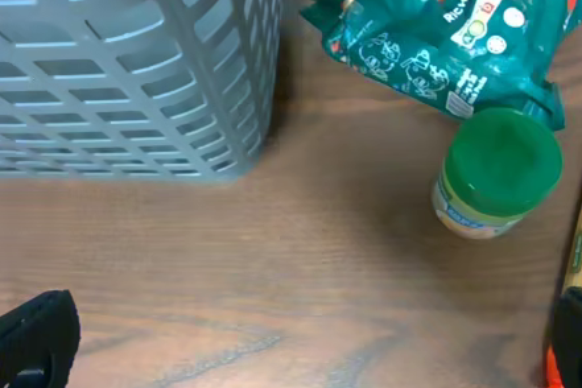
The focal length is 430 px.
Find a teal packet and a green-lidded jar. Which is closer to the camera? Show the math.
Teal packet: pixel (446, 12), depth ≈ 31.7 cm
Green-lidded jar: pixel (502, 166), depth ≈ 25.6 cm
Depths: 25.6 < 31.7
Closer: green-lidded jar
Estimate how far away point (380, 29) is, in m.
0.345
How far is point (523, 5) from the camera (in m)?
0.301
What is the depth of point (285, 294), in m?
0.316
